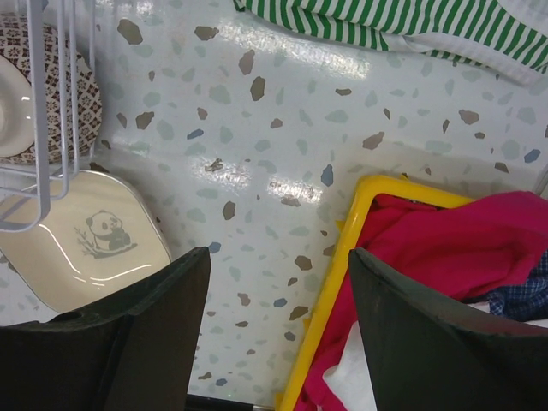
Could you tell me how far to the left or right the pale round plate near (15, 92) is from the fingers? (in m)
left by 0.167
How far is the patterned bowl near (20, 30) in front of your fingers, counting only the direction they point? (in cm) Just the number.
14.7
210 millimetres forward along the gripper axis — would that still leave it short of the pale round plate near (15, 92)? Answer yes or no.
No
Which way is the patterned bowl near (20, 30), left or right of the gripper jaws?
left
